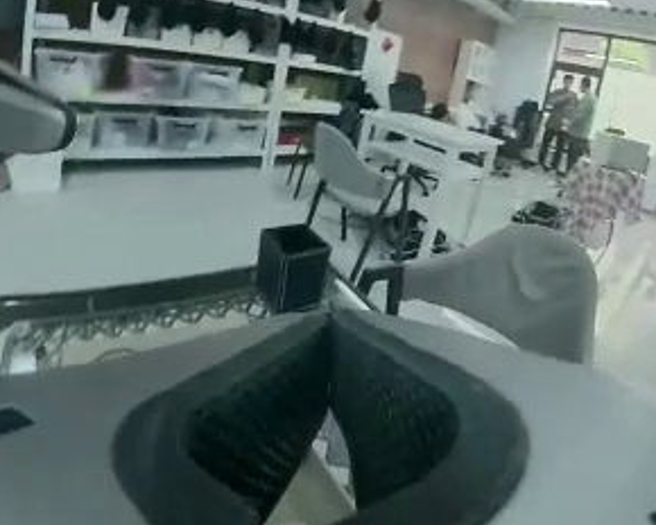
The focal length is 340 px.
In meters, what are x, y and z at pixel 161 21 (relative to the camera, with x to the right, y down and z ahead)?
(-1.026, -1.335, 1.543)

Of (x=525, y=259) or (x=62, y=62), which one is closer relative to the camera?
(x=525, y=259)

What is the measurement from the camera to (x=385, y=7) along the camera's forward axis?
254.1 centimetres

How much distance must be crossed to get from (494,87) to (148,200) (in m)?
4.085

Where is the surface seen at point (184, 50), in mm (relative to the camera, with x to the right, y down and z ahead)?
(-918, -1231, 1717)

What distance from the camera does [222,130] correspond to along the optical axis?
2.124 m

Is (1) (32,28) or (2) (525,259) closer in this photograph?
(2) (525,259)

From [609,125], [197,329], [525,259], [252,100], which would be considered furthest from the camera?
[609,125]

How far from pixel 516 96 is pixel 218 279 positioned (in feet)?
14.063

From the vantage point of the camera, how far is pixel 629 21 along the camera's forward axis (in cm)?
220.1

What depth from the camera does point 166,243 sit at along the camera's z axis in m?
1.563

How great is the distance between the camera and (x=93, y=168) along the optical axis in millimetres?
1919

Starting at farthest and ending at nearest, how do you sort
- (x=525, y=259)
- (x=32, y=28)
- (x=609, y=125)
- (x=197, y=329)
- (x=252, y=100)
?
(x=609, y=125), (x=252, y=100), (x=32, y=28), (x=525, y=259), (x=197, y=329)

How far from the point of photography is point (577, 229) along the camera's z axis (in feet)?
6.648

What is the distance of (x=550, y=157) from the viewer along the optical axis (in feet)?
11.435

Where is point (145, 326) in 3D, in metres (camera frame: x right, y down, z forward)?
(-0.246, 0.100, 0.464)

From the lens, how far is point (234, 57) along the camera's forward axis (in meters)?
1.908

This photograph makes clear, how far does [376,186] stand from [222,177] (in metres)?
1.355

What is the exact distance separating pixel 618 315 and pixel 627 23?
10.468 feet

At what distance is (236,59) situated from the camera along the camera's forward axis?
197.1 cm

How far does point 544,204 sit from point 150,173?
9.641ft

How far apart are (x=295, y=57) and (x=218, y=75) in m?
0.612
